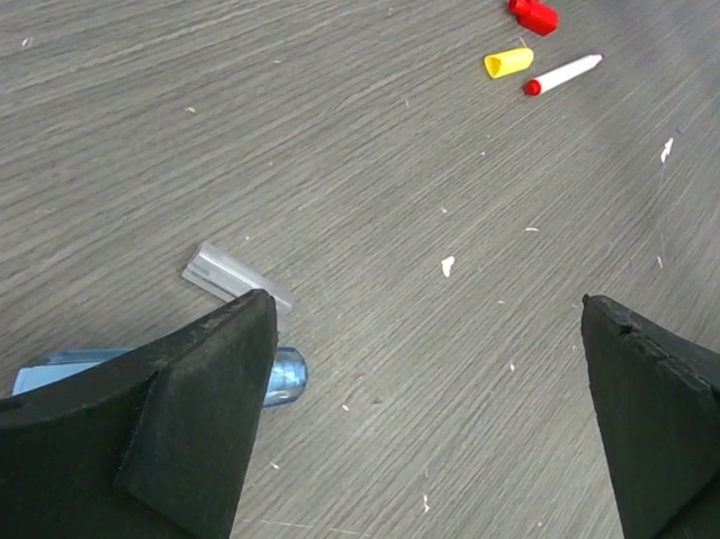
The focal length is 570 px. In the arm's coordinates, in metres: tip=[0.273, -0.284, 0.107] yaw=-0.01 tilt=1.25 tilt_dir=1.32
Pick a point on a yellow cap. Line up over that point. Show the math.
Yellow cap: at (508, 62)
Going straight down, the gripper lands at: (292, 338)
Gap right in the image ≈ 0.106 m
Gap up in the image ≈ 0.159 m
Image right, in the arm's axes = (cos(yaw), sin(yaw)) = (cos(-0.01), sin(-0.01)) = (1.000, -0.010)
Image up, in the arm's axes = (-sin(yaw), cos(yaw)) = (0.010, 1.000)
Move = gap right · image right + gap up · image up = 0.106 · (1.000, -0.010) + 0.159 · (0.010, 1.000) = (0.108, 0.158) m
Target = tip + move = (0.273, -0.284) + (0.108, 0.158) = (0.381, -0.126) m
Length of the move = √(0.108² + 0.158²) = 0.191 m
Already lined up (within 0.02 m)? 0.191 ≥ 0.02, so no
